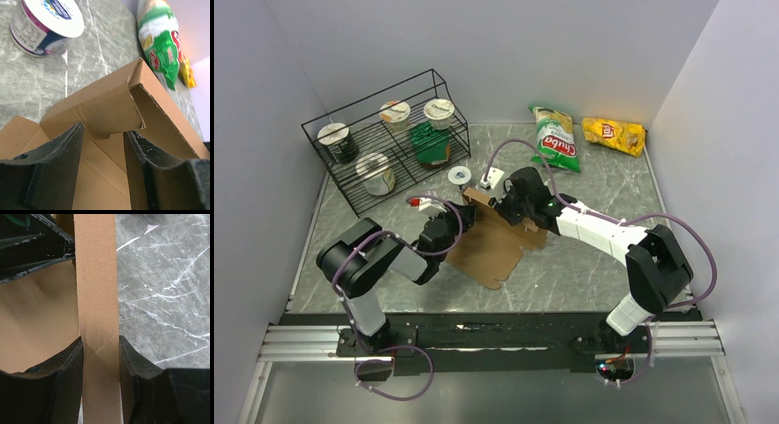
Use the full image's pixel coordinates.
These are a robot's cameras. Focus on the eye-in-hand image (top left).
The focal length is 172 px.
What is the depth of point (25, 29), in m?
0.176
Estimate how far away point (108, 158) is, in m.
0.244
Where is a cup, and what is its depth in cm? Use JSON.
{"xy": [46, 22], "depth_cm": 16.3}
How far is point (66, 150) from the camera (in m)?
0.095
